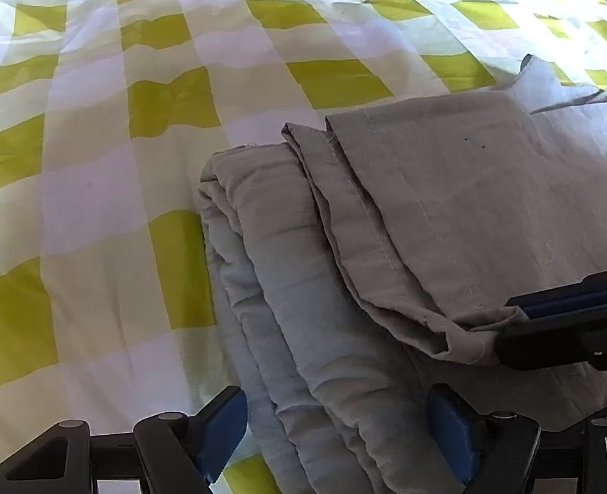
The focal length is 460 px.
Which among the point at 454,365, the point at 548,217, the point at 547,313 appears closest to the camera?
the point at 547,313

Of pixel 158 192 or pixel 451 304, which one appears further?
pixel 158 192

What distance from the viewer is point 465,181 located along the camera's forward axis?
19.3 cm

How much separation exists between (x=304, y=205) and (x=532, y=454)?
0.406 feet

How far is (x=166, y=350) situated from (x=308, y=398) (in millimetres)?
59

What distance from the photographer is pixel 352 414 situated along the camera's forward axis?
0.476 feet

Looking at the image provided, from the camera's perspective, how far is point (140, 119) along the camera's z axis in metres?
0.241

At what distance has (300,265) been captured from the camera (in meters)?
0.166

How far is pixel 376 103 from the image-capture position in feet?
0.896

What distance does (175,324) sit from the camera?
0.580ft

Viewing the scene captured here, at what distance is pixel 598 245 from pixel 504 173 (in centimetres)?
7.6

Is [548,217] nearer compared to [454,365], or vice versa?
[454,365]

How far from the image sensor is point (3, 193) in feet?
0.683

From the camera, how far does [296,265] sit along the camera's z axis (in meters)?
0.166

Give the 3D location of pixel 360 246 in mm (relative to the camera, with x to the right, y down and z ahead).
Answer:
(20, 0, 163)

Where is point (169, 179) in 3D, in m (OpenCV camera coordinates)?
(-0.066, -0.034, 0.216)

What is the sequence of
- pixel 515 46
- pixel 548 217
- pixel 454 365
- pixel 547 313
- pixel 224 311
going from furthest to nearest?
pixel 515 46 → pixel 548 217 → pixel 224 311 → pixel 454 365 → pixel 547 313

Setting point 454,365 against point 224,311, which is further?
point 224,311

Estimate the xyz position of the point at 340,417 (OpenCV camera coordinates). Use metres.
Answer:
(0.012, 0.057, 0.145)

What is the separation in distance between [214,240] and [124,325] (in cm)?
5.2

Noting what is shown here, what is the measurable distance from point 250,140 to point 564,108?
0.247m

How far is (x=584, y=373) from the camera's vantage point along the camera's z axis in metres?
0.155

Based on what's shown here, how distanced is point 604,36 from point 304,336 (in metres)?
0.565
